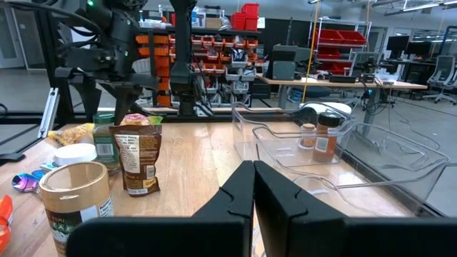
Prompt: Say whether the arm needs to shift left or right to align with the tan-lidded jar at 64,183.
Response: Left

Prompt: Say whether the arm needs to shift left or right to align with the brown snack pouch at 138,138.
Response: Left

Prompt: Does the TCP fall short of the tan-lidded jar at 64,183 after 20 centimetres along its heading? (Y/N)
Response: N

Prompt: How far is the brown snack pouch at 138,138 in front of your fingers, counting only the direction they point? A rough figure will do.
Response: Approx. 0.22 metres

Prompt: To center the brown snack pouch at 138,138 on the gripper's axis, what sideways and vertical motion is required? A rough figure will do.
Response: Left 0.15 metres; down 0.08 metres

